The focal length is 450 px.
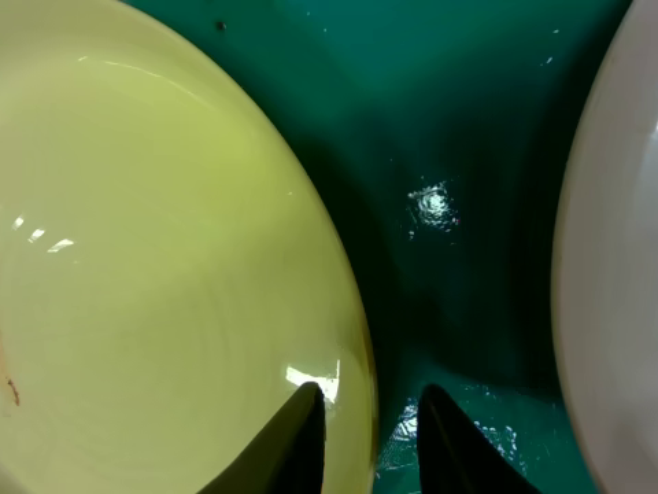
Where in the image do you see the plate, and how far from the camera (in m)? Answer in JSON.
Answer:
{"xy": [113, 247], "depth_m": 0.134}

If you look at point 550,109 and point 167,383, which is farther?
point 167,383

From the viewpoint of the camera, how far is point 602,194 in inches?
3.20

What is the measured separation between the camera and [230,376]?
0.415 feet

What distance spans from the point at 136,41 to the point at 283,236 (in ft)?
0.201

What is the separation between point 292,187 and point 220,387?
0.062 m

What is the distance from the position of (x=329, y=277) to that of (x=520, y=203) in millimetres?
48

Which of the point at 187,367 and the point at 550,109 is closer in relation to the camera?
the point at 550,109

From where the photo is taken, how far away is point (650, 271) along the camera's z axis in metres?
0.083

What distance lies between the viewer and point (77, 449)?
0.156 m

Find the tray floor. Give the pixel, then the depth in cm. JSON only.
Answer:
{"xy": [455, 137], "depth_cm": 9.8}

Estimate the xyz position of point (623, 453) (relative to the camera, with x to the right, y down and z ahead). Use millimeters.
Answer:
(63, 44, 89)

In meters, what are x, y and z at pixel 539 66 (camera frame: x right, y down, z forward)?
(0.044, -0.038, 0.089)

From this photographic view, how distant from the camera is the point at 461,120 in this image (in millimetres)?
96

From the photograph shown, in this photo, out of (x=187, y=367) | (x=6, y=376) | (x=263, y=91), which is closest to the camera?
(x=263, y=91)

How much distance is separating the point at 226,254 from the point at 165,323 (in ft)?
0.100

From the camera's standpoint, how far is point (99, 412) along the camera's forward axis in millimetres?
149

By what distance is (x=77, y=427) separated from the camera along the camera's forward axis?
154mm

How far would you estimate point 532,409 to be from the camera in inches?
3.99
